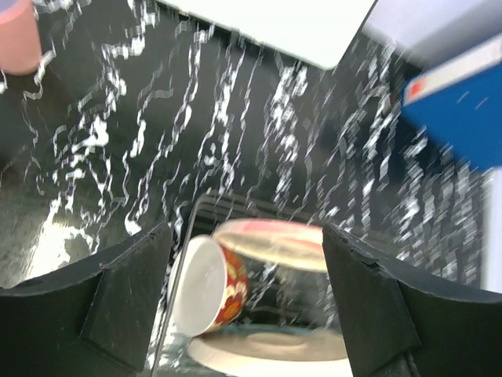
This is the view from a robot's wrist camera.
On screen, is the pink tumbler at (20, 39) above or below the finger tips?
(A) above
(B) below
(A)

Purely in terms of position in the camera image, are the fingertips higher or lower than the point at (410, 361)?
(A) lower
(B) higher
(B)

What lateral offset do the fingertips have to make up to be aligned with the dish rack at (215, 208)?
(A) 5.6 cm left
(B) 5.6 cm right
(A)

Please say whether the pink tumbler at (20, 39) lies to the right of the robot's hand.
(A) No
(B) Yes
(A)

